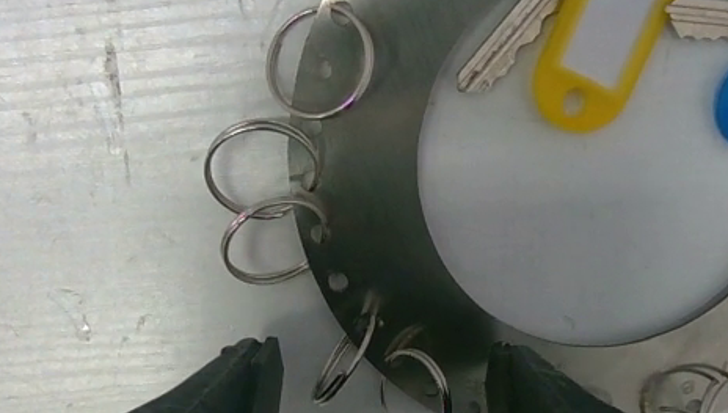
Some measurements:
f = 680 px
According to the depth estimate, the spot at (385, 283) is 5.9 inches from the camera.
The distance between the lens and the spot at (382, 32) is 5.5 inches.
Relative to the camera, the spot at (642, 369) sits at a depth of 6.3 inches.
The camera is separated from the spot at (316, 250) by 5.8 inches.
